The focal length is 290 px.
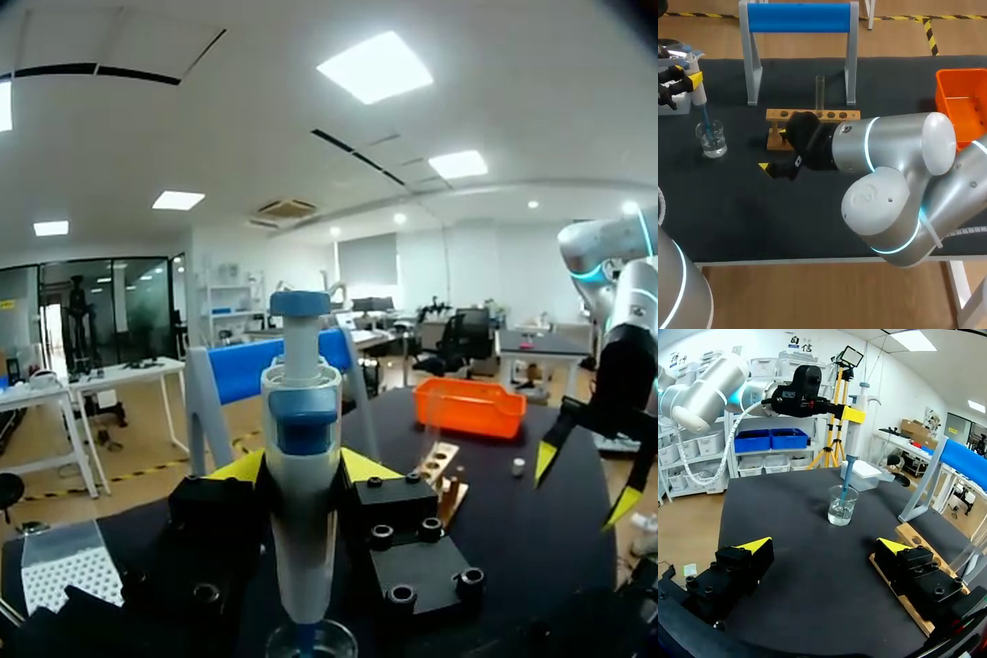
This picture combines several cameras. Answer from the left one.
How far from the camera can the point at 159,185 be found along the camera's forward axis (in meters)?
2.73

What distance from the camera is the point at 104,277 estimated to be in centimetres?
429.3

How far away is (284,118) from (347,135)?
2.051 ft

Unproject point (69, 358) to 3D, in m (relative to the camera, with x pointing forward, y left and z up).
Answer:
(2.097, 2.651, -0.267)

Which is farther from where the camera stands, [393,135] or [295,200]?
[295,200]

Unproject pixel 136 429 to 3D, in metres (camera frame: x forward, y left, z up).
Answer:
(2.221, 1.826, -0.956)

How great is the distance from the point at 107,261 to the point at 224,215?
8.530 ft

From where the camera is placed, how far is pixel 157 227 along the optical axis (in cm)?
410.7

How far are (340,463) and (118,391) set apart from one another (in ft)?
14.92

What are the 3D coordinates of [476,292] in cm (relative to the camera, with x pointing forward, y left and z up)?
(481.5, -269.3, 68.0)

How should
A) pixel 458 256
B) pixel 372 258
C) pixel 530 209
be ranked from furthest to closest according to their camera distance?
pixel 372 258 → pixel 458 256 → pixel 530 209

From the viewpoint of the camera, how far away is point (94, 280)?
4152mm

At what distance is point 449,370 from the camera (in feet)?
8.05

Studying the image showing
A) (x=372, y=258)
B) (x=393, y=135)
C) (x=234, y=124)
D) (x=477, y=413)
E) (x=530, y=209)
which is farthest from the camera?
(x=372, y=258)

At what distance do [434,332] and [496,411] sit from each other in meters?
3.67

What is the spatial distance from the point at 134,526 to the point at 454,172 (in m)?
3.81

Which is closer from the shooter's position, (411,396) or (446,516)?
(446,516)

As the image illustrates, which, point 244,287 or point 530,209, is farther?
point 244,287

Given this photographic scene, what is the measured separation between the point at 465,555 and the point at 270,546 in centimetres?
26.3

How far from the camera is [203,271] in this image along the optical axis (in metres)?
4.63

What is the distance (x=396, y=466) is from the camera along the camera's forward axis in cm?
51.1

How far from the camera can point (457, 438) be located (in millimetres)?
603

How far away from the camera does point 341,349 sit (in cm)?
50.3
